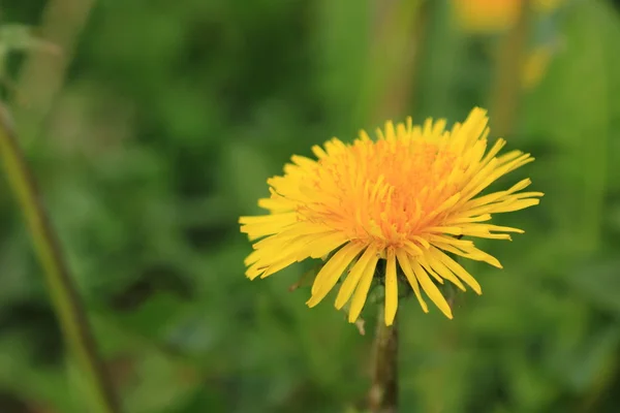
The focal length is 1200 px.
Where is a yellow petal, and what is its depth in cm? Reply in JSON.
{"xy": [391, 287], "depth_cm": 15.7}
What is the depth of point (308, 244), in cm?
16.2
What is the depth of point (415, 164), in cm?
16.9
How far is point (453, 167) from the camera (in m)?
0.166
